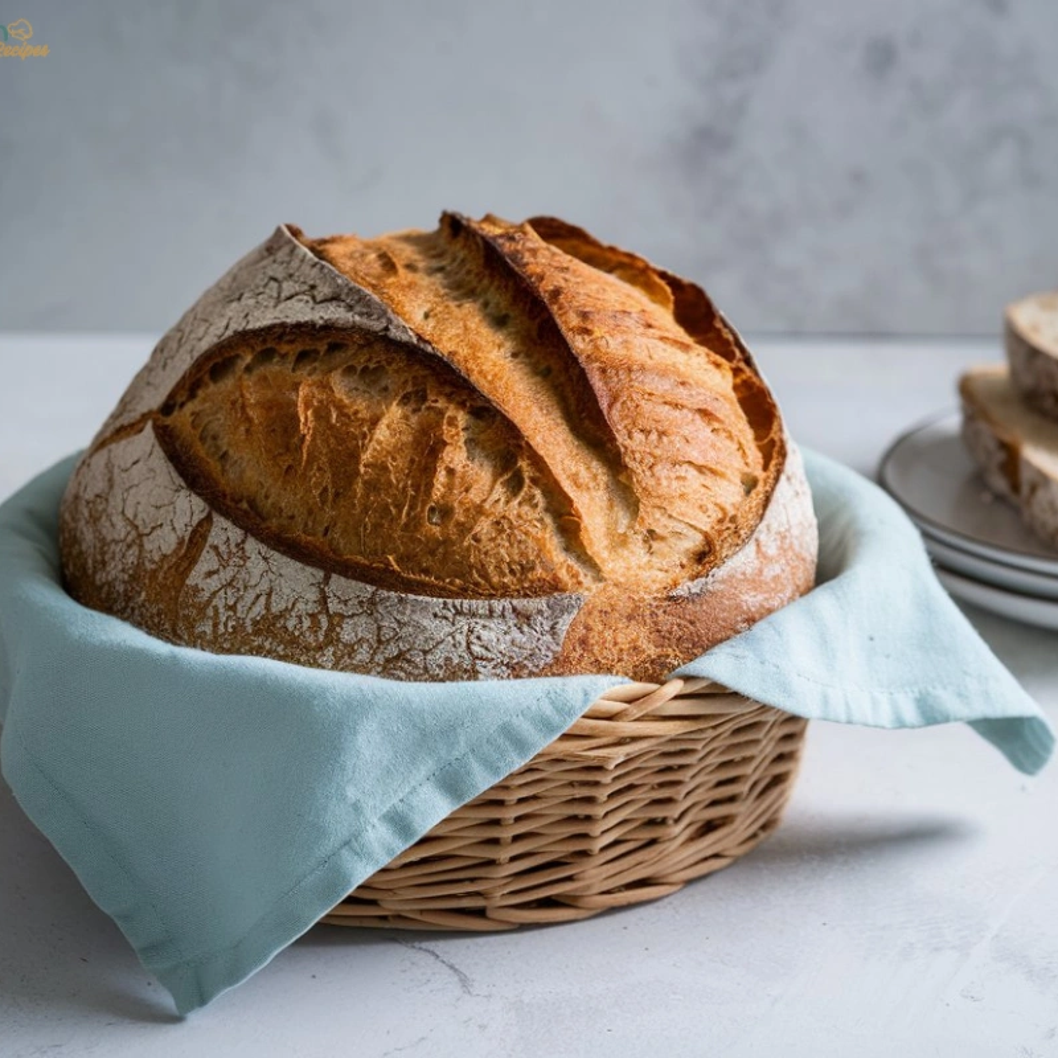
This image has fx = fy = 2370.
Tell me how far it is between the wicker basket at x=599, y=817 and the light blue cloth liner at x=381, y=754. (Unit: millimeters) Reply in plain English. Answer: The direct distance between the wicker basket at x=599, y=817 and the light blue cloth liner at x=381, y=754 works out to 72 millimeters.
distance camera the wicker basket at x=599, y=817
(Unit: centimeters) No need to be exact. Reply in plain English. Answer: Relative to the camera, the wicker basket at x=599, y=817 sits at a depth of 70 centimeters.
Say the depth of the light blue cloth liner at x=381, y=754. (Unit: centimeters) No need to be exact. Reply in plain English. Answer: The light blue cloth liner at x=381, y=754 is at a depth of 66 centimeters.
